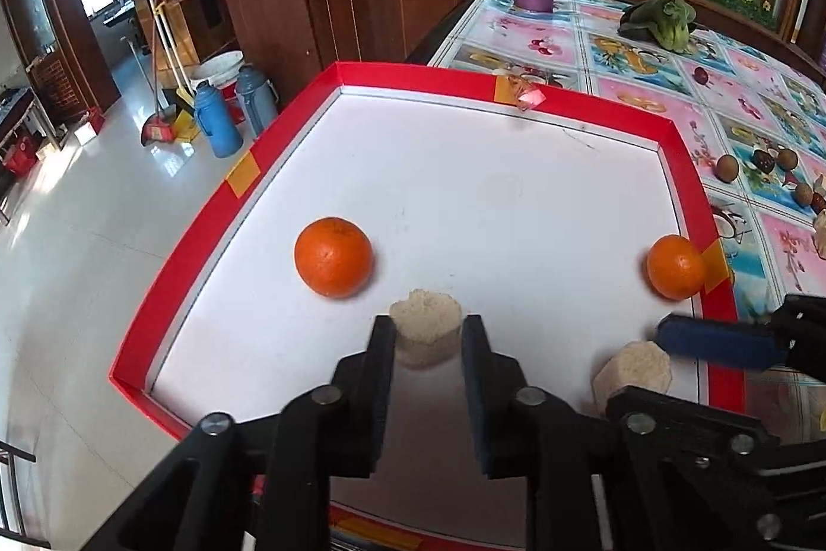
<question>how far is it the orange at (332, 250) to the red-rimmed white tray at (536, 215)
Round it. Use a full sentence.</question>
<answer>The vector from the orange at (332, 250) to the red-rimmed white tray at (536, 215) has a length of 11cm.</answer>
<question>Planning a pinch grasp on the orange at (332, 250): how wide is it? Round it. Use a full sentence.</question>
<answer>Width-wise, the orange at (332, 250) comes in at 3cm.</answer>
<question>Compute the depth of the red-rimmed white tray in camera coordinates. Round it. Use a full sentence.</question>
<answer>From where the picture was taken, the red-rimmed white tray is about 19cm away.</answer>
